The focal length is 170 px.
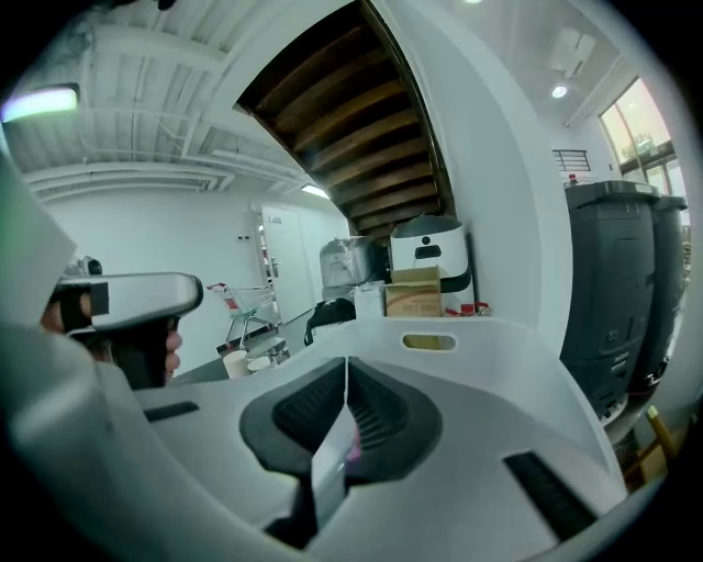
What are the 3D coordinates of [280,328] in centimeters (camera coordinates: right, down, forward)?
(-110.0, 83.8, 246.4)

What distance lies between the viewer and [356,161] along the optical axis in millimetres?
1538

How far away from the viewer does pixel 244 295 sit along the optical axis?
2128mm

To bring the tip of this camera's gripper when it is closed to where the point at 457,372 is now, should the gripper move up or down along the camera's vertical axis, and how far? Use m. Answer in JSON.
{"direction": "down", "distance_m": 0.091}

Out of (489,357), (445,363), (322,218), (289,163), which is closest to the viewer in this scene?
(489,357)

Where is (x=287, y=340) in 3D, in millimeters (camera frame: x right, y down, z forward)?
(-825, 854, 2031)

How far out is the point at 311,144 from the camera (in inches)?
53.29

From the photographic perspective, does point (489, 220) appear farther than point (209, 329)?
No

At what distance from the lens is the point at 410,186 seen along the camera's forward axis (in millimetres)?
1738

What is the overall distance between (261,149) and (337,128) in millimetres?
1224

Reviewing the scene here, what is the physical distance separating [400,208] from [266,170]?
74.33 inches

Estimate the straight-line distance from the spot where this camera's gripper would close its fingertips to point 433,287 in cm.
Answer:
84.5

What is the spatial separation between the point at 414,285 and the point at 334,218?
3.777 meters

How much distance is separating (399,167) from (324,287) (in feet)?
4.871

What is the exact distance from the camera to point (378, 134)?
115.8cm

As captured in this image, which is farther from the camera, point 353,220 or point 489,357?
point 353,220

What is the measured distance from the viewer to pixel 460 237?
0.929 meters

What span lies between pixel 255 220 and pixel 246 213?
175 mm

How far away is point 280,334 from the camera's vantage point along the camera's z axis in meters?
2.258

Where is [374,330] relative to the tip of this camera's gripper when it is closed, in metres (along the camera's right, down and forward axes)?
(0.048, 0.038, 0.161)

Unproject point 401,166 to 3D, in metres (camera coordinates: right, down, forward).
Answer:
(0.548, -1.166, 1.520)

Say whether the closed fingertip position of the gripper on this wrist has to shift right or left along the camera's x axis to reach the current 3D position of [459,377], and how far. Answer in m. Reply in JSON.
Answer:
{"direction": "right", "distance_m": 0.173}

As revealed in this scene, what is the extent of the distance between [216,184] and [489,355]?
9.847 ft

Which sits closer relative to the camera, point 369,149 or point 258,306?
point 369,149

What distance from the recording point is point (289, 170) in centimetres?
210.9

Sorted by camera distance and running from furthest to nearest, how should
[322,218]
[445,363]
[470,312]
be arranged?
[322,218]
[470,312]
[445,363]

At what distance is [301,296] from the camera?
3032 millimetres
